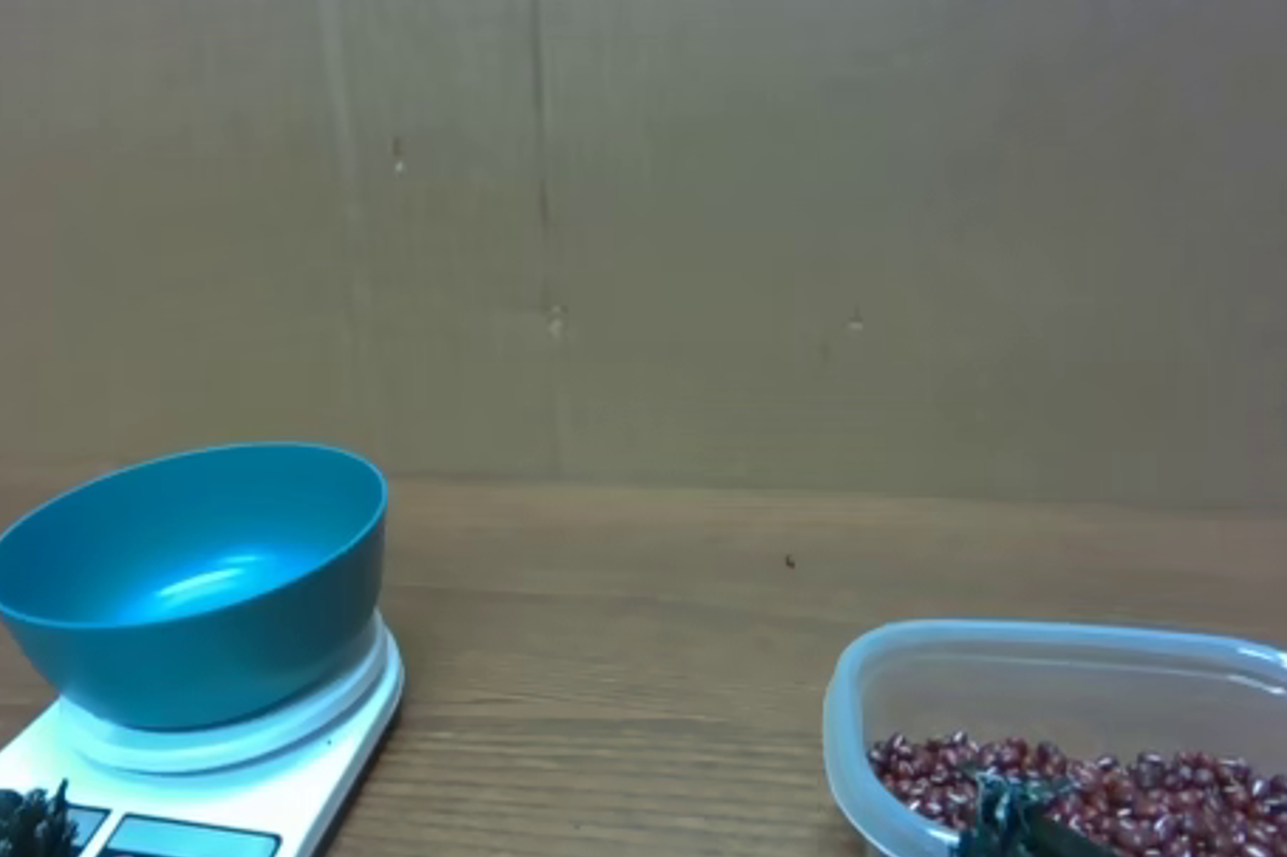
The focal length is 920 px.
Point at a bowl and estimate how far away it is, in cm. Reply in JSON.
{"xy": [179, 584], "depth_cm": 45.4}
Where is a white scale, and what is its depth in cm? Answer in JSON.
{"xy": [205, 807], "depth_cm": 34.3}
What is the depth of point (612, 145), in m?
0.557
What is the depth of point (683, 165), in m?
0.550
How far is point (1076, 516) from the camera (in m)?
0.545
